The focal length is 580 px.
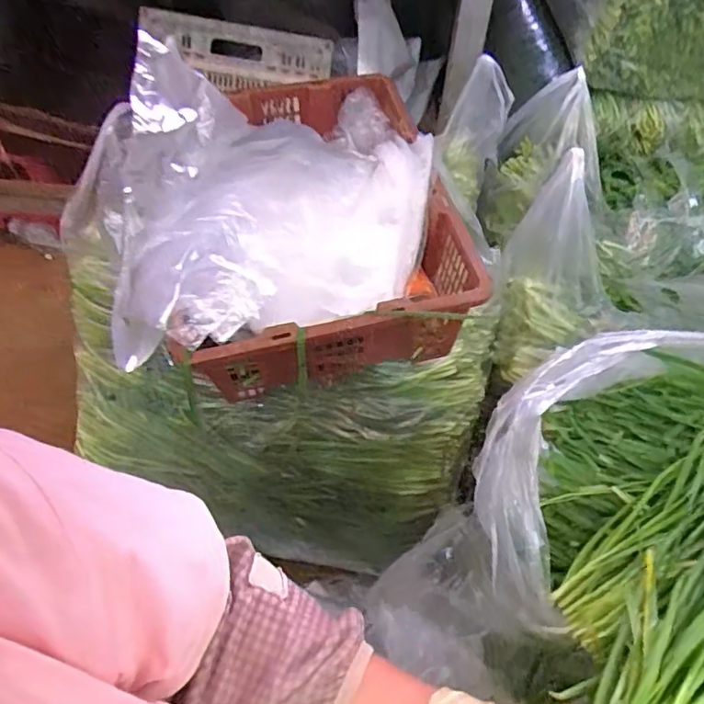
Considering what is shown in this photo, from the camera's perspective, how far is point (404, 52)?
1.283 metres

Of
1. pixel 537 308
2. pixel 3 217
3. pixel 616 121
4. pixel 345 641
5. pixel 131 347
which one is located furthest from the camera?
pixel 3 217

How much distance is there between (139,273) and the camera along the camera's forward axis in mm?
586

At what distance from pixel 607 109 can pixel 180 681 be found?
43.91 inches

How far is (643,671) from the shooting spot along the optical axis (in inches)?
14.01

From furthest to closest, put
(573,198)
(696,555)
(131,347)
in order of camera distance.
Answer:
(573,198) → (131,347) → (696,555)

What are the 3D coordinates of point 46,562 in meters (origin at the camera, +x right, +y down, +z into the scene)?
(-0.112, 0.077, 0.212)

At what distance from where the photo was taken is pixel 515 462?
1.634 ft

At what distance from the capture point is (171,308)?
0.566m

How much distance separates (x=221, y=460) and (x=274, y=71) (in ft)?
2.589

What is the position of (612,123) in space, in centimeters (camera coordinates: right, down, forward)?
(47.7, -41.8, 105.6)

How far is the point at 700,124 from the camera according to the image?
1.063 metres

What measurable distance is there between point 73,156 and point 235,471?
84.0cm

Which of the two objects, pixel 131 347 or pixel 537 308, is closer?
pixel 131 347

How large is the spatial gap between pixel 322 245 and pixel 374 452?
0.285 meters

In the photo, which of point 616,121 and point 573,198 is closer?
point 573,198

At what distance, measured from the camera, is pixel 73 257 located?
2.602 ft

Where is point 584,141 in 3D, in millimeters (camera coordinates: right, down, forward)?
(324, -295, 805)

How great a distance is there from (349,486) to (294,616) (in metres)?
0.437

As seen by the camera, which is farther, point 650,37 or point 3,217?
point 3,217

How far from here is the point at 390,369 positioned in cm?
74.0

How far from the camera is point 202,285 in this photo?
0.575 m

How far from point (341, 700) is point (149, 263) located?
17.10 inches
